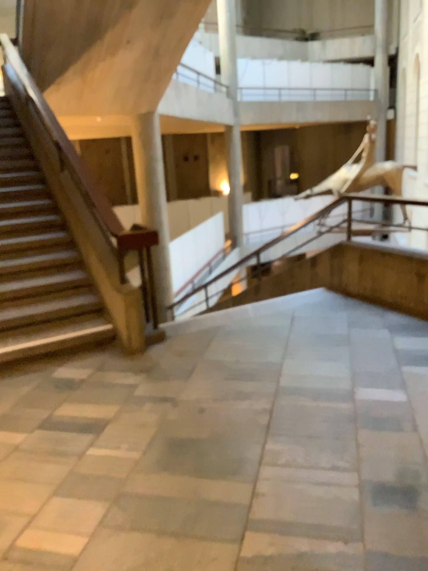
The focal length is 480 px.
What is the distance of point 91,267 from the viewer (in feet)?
12.7

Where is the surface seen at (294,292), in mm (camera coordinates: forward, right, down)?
(4973, 836, 134)

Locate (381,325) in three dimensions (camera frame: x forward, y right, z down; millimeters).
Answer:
(3967, 1381, 381)

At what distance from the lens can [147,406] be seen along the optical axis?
2.95 m

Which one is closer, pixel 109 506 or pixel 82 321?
pixel 109 506

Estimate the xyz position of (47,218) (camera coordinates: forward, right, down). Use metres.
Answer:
(4.80, -1.65, -0.60)

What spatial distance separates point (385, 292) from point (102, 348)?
249 cm

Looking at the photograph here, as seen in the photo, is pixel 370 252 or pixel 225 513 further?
pixel 370 252

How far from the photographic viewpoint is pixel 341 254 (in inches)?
191

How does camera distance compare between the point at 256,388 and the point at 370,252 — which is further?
the point at 370,252

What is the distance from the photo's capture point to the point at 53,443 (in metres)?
2.63

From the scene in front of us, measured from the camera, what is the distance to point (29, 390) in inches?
129

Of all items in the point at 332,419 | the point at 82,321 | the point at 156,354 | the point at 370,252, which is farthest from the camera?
the point at 370,252

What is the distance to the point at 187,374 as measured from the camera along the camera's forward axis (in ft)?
10.9

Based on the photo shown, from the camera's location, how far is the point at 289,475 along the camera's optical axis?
2246 millimetres

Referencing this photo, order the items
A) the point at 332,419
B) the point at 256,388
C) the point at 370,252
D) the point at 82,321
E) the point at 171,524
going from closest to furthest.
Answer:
the point at 171,524 → the point at 332,419 → the point at 256,388 → the point at 82,321 → the point at 370,252

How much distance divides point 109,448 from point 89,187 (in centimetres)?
236

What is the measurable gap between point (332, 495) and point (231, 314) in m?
2.53

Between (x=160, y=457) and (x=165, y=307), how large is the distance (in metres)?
1.76

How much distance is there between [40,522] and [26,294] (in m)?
2.51

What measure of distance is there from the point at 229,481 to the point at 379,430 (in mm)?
861

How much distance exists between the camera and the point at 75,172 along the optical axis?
4.18 meters

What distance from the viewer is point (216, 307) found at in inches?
187
